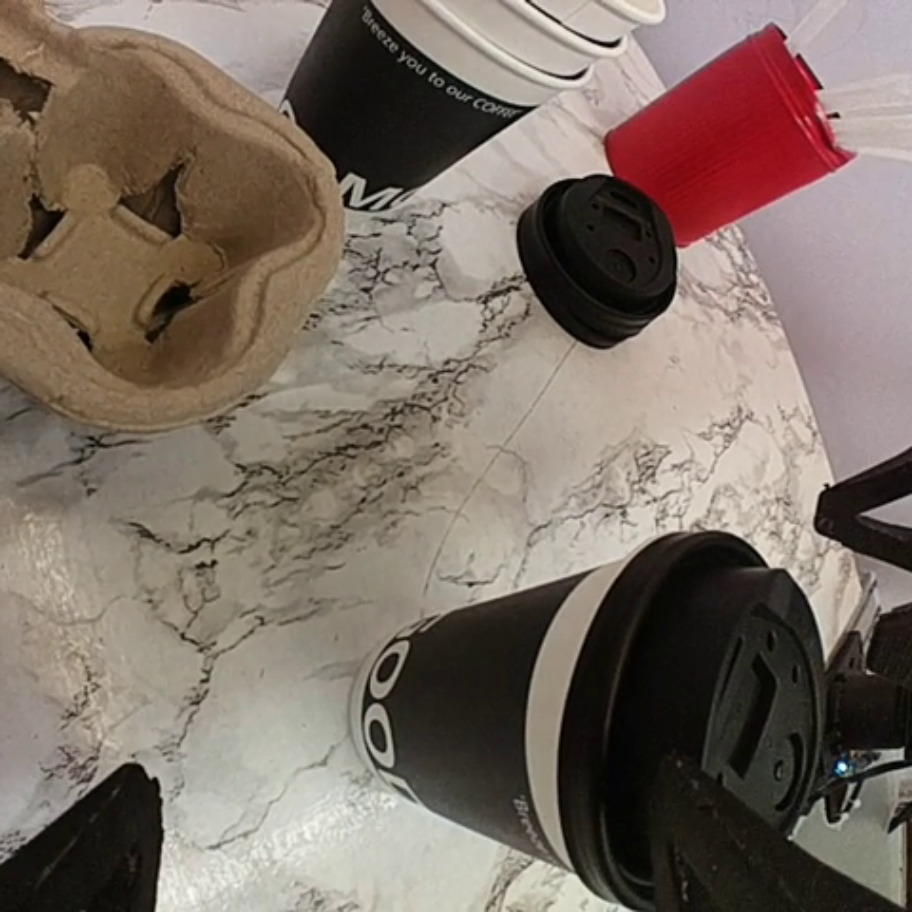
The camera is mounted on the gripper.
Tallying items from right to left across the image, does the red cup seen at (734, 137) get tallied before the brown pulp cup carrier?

yes

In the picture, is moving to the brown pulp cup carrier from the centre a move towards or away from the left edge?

towards

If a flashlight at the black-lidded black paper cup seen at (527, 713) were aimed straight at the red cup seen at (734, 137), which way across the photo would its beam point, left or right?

right

